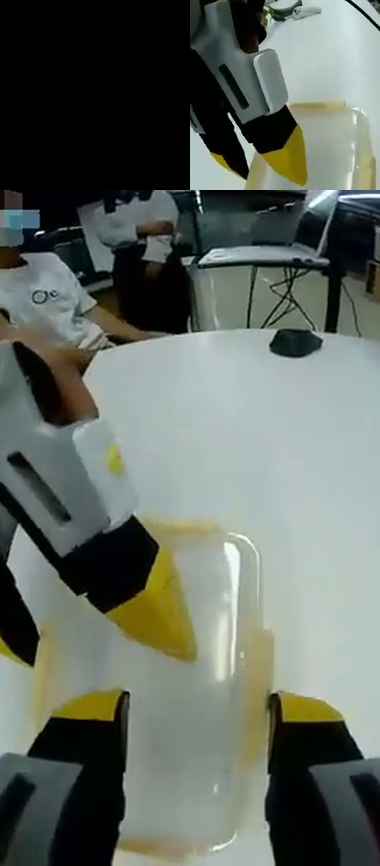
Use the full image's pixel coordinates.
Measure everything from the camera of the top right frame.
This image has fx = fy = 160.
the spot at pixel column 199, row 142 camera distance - 35.6 cm
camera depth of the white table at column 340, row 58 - 32.8 cm
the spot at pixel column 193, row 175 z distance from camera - 29.3 cm
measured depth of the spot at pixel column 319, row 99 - 26.9 cm
